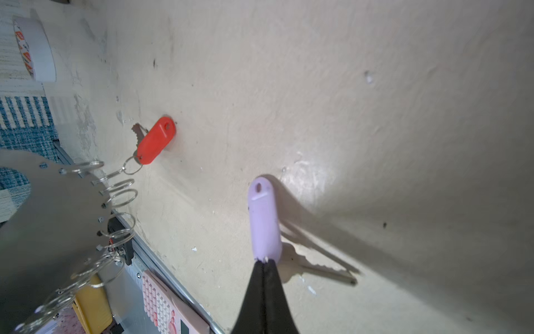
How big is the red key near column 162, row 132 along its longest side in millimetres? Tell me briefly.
Around 48 millimetres, longest side.
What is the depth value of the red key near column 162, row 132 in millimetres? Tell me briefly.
Roughly 155 millimetres.
